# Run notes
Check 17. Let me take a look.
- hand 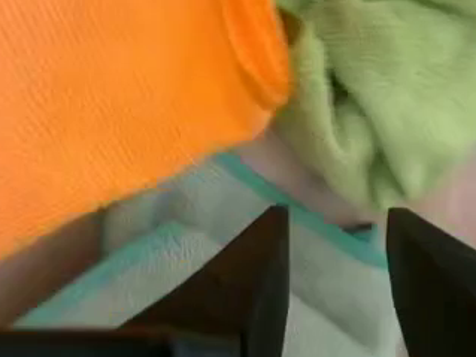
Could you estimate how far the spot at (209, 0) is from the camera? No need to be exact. I'd say 6in.
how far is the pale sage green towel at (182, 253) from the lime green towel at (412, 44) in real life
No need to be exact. Close to 4in.
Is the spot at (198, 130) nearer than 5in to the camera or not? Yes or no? No
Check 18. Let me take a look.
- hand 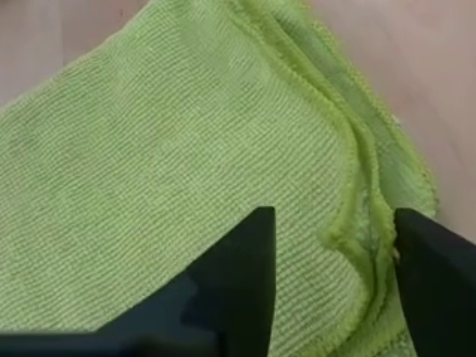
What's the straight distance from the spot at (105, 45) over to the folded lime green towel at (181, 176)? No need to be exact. Roughly 3in.
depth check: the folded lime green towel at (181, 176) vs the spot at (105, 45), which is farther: The more distant is the spot at (105, 45).
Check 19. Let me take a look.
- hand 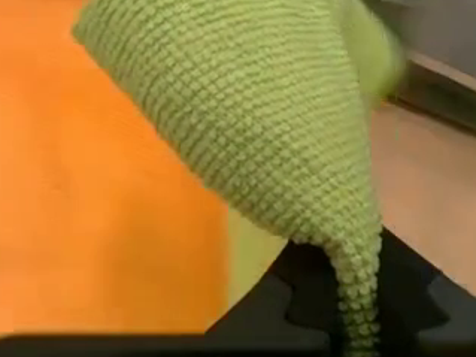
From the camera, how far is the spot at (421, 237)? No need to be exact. The camera is 10in from the spot at (421, 237).
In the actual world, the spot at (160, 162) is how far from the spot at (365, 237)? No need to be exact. I get 5in.
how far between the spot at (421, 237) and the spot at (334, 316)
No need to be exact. Straight line: 9in.
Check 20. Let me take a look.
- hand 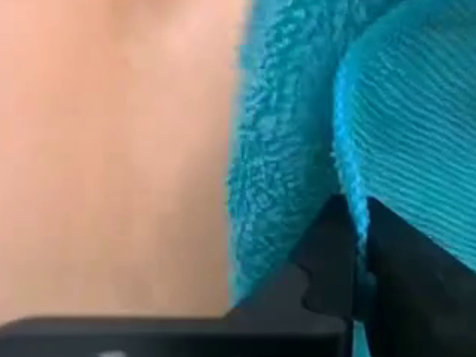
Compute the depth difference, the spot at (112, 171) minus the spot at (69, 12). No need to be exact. Looks like -1in.
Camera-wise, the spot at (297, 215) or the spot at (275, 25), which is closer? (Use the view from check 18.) That's the spot at (297, 215).
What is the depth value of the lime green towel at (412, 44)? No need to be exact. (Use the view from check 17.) It's 7in away.
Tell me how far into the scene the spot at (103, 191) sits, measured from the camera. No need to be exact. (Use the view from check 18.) 8in, roughly.
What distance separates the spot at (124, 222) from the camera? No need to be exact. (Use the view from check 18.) The spot at (124, 222) sits about 7in away.
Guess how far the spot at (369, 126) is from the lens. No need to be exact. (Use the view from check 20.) 4in or so.
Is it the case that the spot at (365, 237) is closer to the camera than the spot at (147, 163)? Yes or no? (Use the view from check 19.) Yes
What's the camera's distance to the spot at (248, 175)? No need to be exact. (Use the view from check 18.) Somewhere near 6in.
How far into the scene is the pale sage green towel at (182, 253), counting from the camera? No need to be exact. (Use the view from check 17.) Roughly 7in.
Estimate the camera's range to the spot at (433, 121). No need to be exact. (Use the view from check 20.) About 4in from the camera.
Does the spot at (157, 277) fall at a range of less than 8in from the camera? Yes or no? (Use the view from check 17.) Yes
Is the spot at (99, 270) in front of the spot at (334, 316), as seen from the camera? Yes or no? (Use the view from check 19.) No
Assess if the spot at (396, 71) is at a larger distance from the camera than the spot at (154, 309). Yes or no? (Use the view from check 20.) No
